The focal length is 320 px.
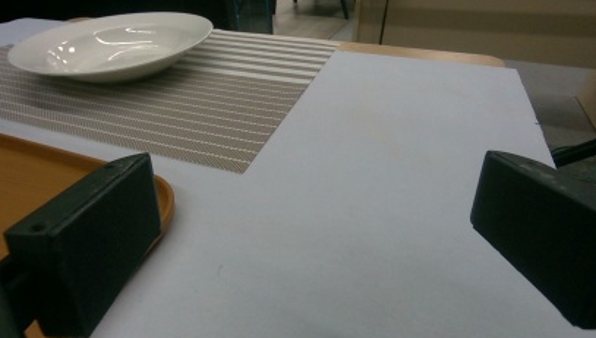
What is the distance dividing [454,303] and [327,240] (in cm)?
6.8

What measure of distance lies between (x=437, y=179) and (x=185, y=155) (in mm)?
182

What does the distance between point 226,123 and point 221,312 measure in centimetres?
17.0

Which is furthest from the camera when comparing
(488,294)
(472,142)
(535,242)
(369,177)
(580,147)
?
(580,147)

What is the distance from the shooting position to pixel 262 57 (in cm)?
39.7

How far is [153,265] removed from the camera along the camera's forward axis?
0.548 feet

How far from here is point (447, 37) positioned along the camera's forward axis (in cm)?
135.8

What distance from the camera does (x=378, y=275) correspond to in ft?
0.525

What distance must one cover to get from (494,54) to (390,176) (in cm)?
144.4

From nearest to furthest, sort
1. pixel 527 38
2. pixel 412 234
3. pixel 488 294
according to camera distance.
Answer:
pixel 488 294, pixel 412 234, pixel 527 38

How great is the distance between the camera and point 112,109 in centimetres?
29.9

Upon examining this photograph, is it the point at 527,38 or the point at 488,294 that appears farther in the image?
the point at 527,38

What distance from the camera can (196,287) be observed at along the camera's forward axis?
0.514 feet

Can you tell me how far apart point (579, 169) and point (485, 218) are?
66.13 inches

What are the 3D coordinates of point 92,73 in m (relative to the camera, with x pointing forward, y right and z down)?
(0.283, -0.186, -0.086)

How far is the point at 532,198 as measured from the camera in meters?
0.073

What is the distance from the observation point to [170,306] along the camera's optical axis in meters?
0.149

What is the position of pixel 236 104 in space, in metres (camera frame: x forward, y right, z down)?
(0.303, -0.059, -0.061)

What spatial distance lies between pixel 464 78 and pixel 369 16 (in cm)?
120.6

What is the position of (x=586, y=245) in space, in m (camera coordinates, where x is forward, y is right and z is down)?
(0.062, 0.055, 0.015)

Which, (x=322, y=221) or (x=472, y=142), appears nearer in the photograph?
(x=322, y=221)

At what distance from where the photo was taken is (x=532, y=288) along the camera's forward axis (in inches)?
6.00

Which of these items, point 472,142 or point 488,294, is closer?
point 488,294
